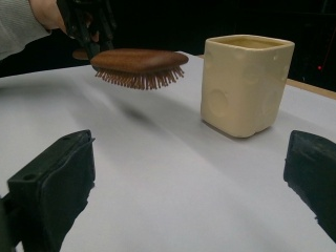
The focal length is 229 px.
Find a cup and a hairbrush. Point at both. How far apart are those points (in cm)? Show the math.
Cup: at (246, 82), depth ≈ 23.7 cm
Hairbrush: at (139, 62), depth ≈ 25.6 cm
Offset in the image plane ≈ 11.7 cm
Depth offset = 25.6 − 23.7 = 1.9 cm
Distance = √(offset in the image plane² + depth offset²) = √(11.7² + 1.9²) = 11.9 cm
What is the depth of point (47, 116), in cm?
33.5
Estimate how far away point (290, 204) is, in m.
0.195
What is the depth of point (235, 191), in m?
0.208
